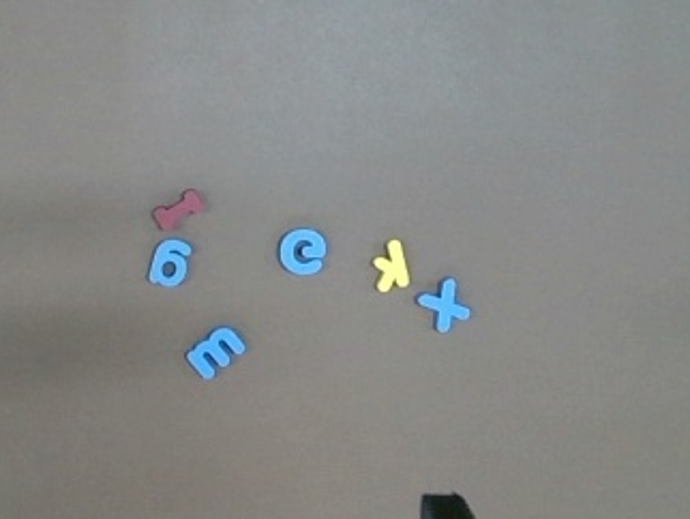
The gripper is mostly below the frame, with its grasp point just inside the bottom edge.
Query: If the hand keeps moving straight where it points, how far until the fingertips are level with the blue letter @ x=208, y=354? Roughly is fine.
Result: About 40 centimeters, forward only.
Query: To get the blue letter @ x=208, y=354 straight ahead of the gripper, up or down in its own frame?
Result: Move down.
